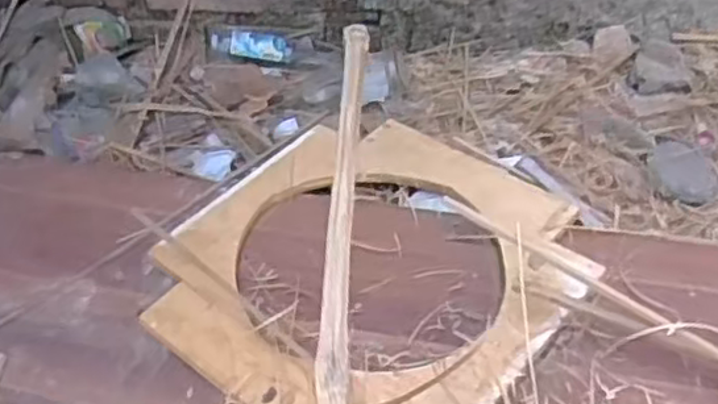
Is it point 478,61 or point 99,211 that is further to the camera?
point 478,61

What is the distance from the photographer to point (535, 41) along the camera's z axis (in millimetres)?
1439

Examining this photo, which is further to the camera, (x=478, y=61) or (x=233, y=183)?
(x=478, y=61)

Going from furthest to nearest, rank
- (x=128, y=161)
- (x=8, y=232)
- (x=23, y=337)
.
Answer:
(x=128, y=161) > (x=8, y=232) > (x=23, y=337)

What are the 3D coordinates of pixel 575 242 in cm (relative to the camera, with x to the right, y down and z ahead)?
(26.3, 5.1, 106.1)

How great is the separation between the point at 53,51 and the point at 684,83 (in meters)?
1.019

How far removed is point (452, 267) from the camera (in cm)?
103.2

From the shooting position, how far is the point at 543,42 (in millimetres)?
1435

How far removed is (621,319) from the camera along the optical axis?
92.2cm

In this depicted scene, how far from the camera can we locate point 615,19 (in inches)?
56.00

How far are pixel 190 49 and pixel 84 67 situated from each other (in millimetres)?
186

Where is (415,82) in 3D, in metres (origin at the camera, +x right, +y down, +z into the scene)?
(0.089, -0.195, 1.359)

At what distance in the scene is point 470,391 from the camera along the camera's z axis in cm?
88.6

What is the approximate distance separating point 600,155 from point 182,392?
2.222 ft

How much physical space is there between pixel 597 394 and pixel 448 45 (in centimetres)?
71.9

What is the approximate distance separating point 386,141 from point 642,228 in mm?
354

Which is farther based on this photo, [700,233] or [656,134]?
[656,134]

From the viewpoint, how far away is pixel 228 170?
1205 millimetres

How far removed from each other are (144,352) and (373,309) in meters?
0.278

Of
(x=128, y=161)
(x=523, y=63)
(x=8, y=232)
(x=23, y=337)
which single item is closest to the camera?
(x=23, y=337)

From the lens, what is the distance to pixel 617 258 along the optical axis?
3.434ft

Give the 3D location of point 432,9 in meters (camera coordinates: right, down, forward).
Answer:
(0.119, -0.320, 1.393)

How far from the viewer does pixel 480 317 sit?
0.962 meters
